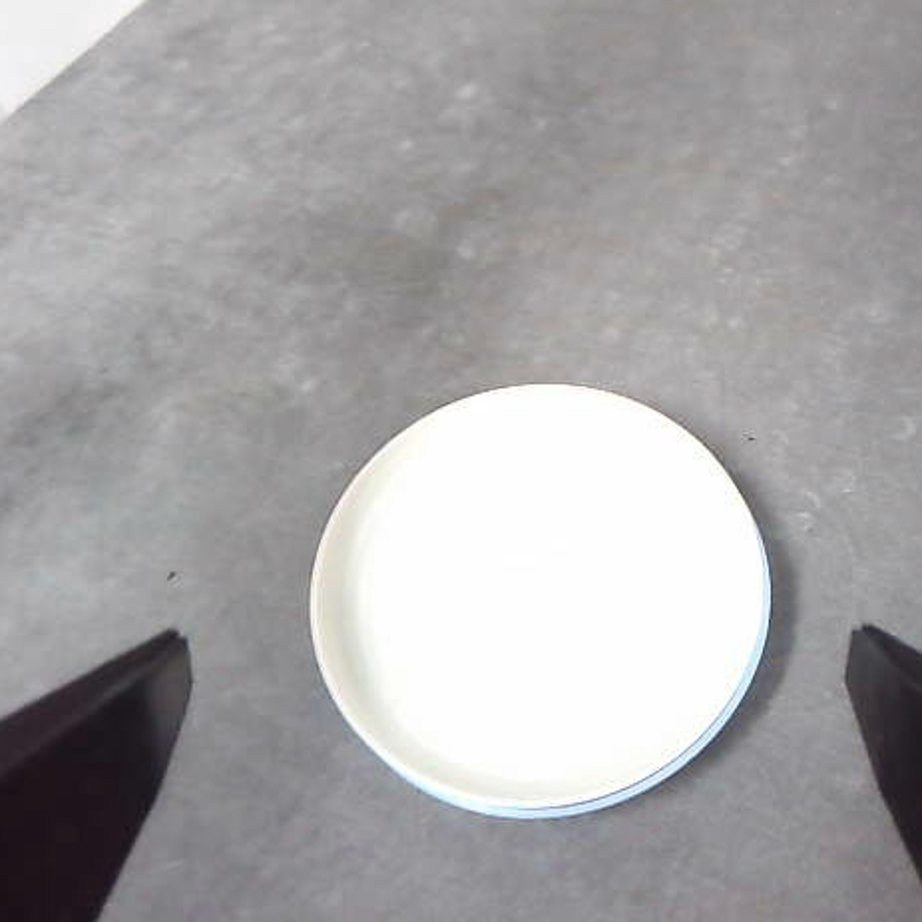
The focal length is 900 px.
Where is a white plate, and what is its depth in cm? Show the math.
Location: (540, 594)
Edge pixels: (383, 758), (700, 441)
Span in the image = sqrt((700 - 383)**2 + (758 - 441)**2) = 448 px
Physical span ~ 20.2 cm
Distance = focal length * physical span / span in the image = 900 * 20.2 / 448 = 40.6 cm
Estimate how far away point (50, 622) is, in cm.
47.4
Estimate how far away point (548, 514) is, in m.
0.447
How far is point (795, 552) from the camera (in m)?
0.418
